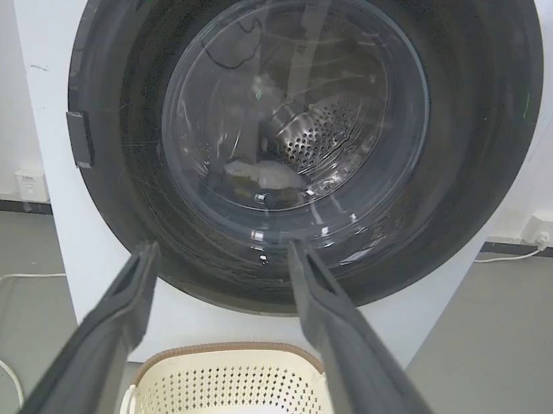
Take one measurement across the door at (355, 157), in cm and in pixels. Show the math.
True span ≈ 48.7 cm
Edge pixels: (73, 157), (524, 157)
Apparent span = 524 − 73 = 451 px
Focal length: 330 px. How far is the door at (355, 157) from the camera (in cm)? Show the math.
Depth = focal length × true span ÷ apparent span = 330 × 48.7 ÷ 451 = 35.6 cm
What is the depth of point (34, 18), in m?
0.324
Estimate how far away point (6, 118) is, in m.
0.938
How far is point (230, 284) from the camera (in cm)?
45.5
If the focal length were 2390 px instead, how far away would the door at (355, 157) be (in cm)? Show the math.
Depth = focal length × true span ÷ apparent span = 2390 × 48.7 ÷ 451 = 258.1 cm
